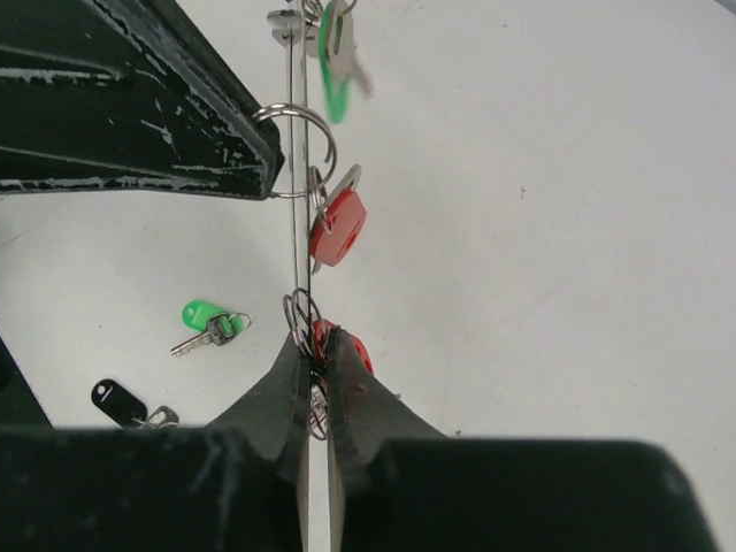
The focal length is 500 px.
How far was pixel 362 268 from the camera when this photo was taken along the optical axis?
398 mm

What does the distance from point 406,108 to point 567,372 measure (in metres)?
0.258

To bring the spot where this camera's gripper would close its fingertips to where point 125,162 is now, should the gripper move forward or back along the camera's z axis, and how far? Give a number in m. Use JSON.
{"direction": "back", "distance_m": 0.062}

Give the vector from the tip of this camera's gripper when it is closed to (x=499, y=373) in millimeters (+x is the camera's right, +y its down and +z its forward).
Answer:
(112, 54, 231)

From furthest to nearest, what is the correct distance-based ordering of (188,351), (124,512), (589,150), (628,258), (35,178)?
(589,150), (628,258), (188,351), (35,178), (124,512)

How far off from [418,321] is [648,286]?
0.606 feet

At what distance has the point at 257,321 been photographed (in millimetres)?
379

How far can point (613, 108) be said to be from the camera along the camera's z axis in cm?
46.2

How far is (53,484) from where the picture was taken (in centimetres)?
2.9

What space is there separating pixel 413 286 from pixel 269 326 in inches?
4.59

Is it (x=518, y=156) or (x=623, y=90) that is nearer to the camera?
(x=518, y=156)

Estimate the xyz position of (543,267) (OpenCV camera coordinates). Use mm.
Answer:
(139, -7, 408)

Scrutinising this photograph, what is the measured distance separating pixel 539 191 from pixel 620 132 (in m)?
0.097

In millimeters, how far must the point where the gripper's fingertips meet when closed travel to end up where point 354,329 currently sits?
235

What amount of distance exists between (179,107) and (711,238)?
1.516 ft

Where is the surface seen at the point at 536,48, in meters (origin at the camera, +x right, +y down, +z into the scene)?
(0.156, -0.212, 0.479)

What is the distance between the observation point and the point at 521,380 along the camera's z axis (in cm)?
37.9

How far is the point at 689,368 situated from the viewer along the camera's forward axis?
39.0 cm

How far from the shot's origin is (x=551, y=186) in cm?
43.2

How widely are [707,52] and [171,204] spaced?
1.672 feet

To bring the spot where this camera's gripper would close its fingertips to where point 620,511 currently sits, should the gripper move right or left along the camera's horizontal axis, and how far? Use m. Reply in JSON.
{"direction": "right", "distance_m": 0.030}

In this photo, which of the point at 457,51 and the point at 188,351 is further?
the point at 457,51

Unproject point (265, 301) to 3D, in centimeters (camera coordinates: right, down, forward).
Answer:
(-8.1, 2.0, 38.4)

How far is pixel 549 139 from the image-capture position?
0.447 metres

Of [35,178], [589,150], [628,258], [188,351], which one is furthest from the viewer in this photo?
[589,150]

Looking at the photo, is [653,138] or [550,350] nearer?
[550,350]

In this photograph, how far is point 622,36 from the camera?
49.0 centimetres
